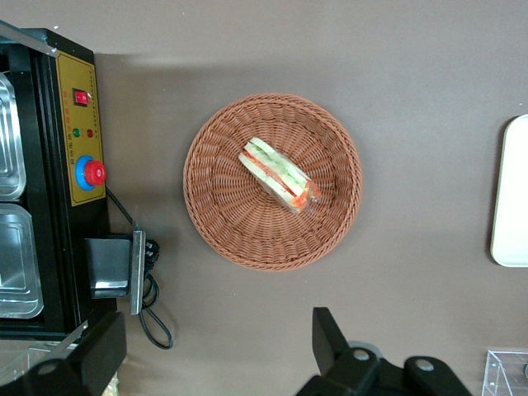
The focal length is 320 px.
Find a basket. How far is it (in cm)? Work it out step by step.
Position in the image: (214, 223)
Opposite edges: (183, 182), (361, 182)
Size in the image = 361 - 183 = 178 px
True size ≈ 29.0 cm
Depth = focal length * true size / size in the image = 320 * 29.0 / 178 = 52.1 cm
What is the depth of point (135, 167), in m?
0.588
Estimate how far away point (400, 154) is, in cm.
55.3
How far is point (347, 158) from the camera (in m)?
0.508
